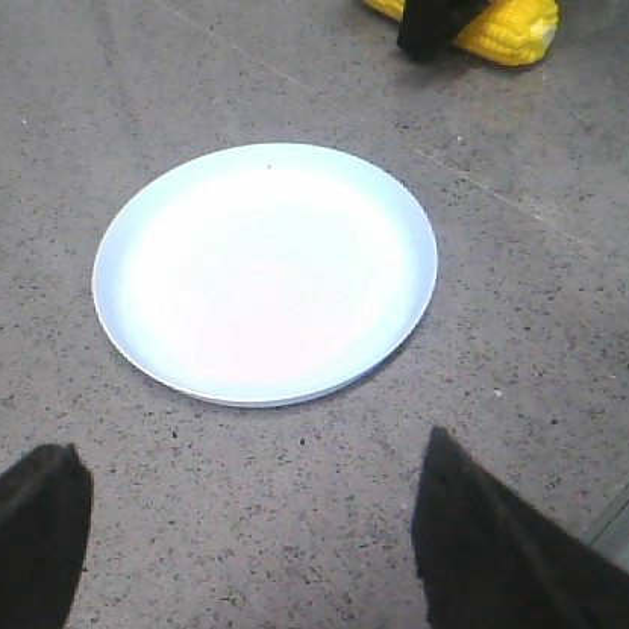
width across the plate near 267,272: 7.2 in
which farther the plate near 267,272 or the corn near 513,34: the corn
